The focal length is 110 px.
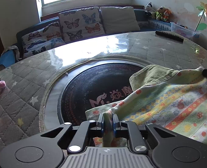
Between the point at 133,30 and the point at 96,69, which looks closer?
the point at 96,69

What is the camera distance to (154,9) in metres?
1.738

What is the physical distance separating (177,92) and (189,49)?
38.1cm

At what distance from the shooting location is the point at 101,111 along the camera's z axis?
0.180m

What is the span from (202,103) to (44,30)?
1770 mm

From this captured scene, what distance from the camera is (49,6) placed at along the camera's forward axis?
67.42 inches

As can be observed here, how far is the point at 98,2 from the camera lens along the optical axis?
2042mm

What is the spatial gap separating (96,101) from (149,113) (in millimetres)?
103

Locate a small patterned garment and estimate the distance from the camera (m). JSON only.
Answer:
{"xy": [175, 104], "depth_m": 0.159}

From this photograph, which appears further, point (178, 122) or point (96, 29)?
point (96, 29)

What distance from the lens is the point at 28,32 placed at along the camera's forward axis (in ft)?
4.257

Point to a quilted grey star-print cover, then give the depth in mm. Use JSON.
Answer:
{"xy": [23, 88], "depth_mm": 254}

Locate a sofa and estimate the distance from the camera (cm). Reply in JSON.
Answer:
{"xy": [79, 26], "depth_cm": 146.6}

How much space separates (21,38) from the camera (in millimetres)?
1260

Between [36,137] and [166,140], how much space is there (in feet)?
0.300

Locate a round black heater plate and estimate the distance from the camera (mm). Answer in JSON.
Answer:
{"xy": [95, 88], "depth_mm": 240}

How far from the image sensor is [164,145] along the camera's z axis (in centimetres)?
5.6

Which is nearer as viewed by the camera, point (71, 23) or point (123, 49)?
point (123, 49)

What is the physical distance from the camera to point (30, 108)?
201 mm

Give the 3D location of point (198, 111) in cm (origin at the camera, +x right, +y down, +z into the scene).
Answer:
(15.6, 4.4, 13.3)

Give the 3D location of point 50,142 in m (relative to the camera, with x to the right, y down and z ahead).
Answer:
(-0.035, 0.038, 0.060)
